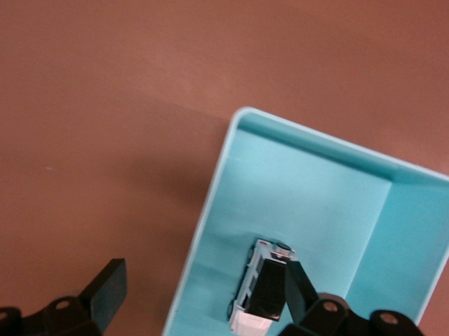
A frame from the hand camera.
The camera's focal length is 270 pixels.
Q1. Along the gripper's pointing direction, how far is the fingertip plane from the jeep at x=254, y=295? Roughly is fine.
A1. ~0.13 m.

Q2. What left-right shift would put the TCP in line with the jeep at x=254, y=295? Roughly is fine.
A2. Right by 0.04 m.

